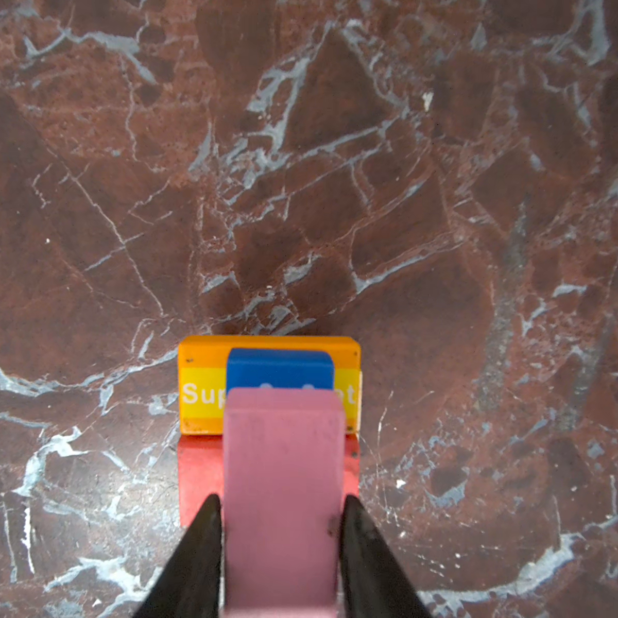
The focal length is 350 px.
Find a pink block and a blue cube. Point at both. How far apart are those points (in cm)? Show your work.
Pink block: at (284, 482), depth ≈ 8.2 cm
Blue cube: at (280, 368), depth ≈ 9.7 cm
Difference across the image ≈ 2.3 cm
Depth difference = 9.7 − 8.2 = 1.5 cm
Total distance = √(difference across the image² + depth difference²) = √(2.3² + 1.5²) = 2.7 cm
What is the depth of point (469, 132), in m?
0.144
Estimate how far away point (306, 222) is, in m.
0.148
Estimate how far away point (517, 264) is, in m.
0.152
